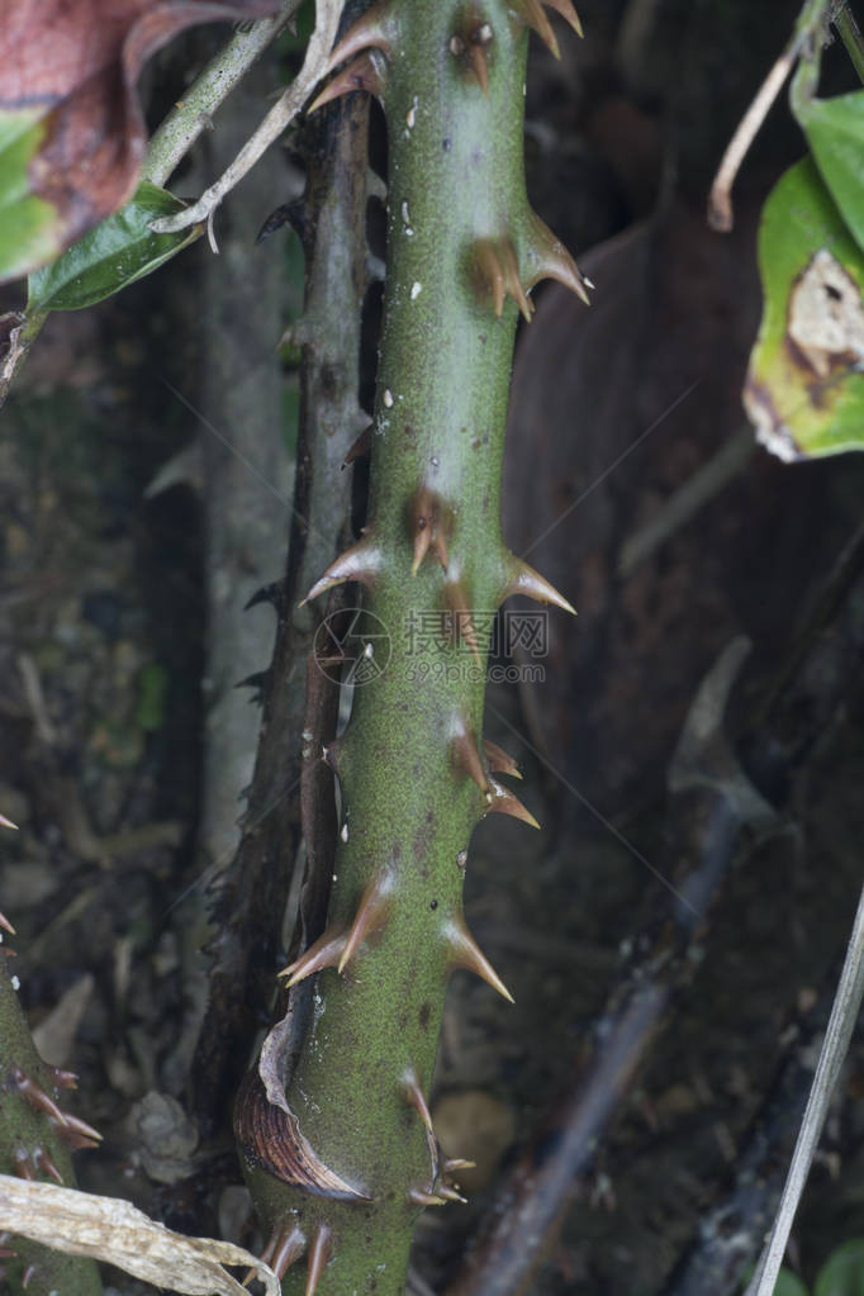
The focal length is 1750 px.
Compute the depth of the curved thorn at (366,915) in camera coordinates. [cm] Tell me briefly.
I'd estimate 17.7cm.

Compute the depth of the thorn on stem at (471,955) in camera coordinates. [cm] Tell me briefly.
I'd estimate 18.4cm.

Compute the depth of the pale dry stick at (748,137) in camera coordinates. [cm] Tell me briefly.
I'd estimate 15.5cm.

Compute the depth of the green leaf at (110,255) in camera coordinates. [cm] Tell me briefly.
I'd estimate 17.5cm.

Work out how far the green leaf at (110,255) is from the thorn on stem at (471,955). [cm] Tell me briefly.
Looks like 8.1cm.

